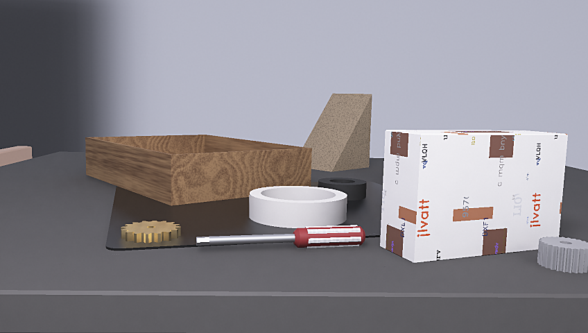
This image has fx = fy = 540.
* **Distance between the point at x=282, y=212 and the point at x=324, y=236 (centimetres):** 7
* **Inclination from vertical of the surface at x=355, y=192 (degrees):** 0
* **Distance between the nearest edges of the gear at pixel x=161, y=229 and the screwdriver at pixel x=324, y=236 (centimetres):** 3
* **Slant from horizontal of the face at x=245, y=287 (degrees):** 0
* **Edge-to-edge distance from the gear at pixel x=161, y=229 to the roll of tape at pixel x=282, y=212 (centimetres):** 8
